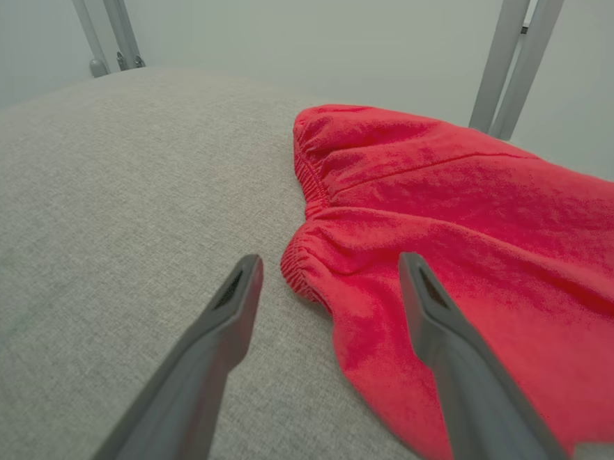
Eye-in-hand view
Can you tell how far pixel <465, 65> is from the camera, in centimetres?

58 centimetres

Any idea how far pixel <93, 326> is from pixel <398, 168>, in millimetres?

180 millimetres

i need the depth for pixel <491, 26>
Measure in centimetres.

53 centimetres

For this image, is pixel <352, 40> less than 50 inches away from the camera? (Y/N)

Y

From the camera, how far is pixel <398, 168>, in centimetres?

18 centimetres

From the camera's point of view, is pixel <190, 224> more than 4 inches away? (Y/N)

Y

